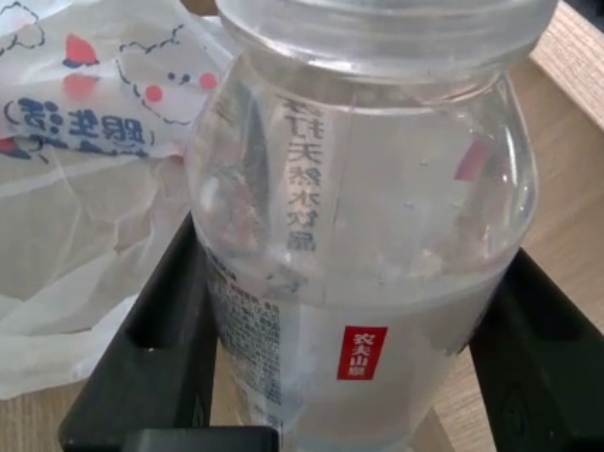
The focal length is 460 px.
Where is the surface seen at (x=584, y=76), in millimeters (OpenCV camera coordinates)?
(125, -66, 207)

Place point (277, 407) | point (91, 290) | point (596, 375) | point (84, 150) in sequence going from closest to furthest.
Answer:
point (596, 375), point (277, 407), point (91, 290), point (84, 150)

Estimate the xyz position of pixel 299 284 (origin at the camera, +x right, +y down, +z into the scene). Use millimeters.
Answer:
(0, 10, 75)

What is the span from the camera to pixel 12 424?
0.673 feet

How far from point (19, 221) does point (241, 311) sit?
0.234 metres

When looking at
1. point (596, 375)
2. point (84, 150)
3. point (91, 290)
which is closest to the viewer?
point (596, 375)

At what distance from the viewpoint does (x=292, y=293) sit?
7.7 cm

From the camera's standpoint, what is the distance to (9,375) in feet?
0.541

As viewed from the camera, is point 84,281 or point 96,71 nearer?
point 84,281

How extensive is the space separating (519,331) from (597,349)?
0.040 ft

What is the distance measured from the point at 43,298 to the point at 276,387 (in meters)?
0.186

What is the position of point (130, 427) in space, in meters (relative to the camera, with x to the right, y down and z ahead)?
(-0.025, 0.030, 0.068)

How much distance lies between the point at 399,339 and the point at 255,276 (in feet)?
0.091

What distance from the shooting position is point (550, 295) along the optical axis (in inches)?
3.53

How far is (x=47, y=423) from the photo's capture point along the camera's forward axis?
0.215 meters

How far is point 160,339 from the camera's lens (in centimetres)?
8.6

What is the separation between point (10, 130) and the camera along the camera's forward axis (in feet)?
0.975

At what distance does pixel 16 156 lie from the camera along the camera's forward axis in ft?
0.963

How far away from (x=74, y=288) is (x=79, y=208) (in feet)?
0.232

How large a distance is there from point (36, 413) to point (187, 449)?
19.7 centimetres

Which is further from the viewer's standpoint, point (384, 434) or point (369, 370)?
point (384, 434)

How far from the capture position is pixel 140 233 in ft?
1.049

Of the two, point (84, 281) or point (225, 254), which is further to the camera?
point (84, 281)
